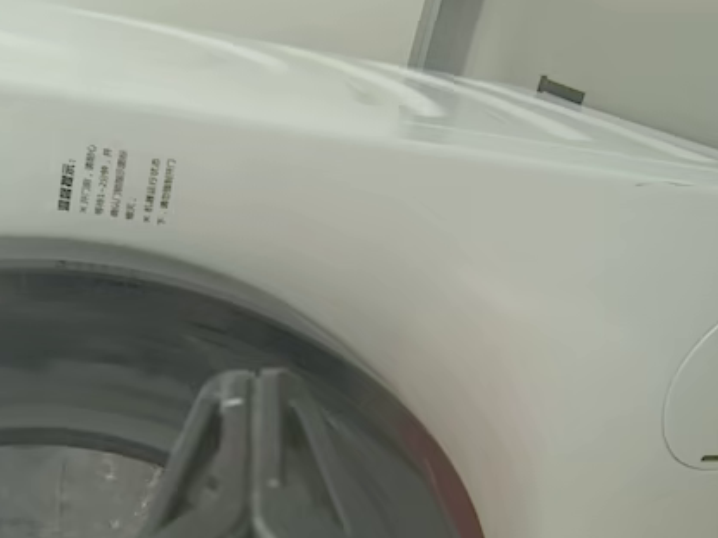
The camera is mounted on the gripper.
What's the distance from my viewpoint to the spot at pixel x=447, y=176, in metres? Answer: Roughly 0.373 m
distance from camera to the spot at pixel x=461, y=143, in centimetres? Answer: Roughly 38.3 cm
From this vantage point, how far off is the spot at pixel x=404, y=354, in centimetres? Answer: Roughly 39.7 cm
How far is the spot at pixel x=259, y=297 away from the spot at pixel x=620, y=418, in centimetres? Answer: Roughly 21.5 cm
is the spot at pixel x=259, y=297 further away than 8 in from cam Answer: Yes
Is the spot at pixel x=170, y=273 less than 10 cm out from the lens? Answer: No
